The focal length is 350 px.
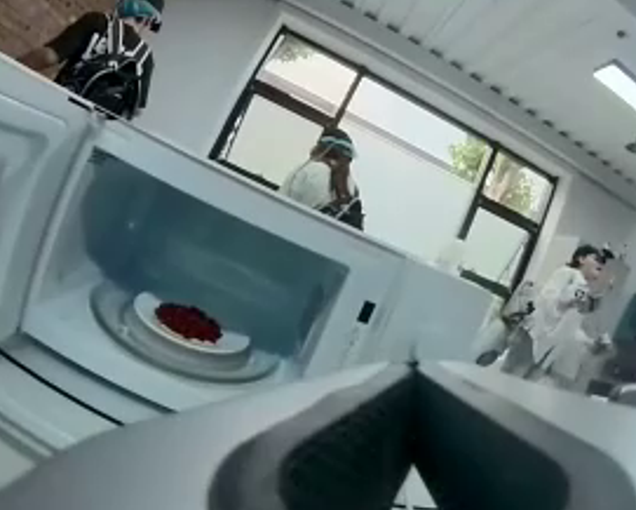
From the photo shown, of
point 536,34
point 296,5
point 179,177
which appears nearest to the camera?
point 179,177

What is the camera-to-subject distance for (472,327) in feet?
1.064

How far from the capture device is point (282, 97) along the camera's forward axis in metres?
2.965

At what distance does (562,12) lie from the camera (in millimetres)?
1504

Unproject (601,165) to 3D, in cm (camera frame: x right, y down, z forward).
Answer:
(302.2, -88.0, 291.6)

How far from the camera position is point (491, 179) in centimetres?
312.6

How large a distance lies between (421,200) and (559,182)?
1584mm

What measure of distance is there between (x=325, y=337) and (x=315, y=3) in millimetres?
3118

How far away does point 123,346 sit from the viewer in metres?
0.351

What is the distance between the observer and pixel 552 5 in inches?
58.96

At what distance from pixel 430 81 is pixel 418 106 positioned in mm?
297

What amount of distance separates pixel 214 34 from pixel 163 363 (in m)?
3.094

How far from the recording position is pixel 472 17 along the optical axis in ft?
6.578

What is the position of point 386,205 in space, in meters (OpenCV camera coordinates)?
(0.612, -0.445, 3.168)

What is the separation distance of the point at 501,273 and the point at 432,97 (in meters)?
1.905

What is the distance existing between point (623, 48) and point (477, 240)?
2.158 meters

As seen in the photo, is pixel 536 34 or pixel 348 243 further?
pixel 536 34

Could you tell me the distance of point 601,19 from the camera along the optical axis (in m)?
1.359

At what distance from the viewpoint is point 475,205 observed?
3.166 meters

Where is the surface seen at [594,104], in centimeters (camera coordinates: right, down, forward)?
(226.1, -120.3, 215.4)

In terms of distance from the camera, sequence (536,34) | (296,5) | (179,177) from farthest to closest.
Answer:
(296,5)
(536,34)
(179,177)
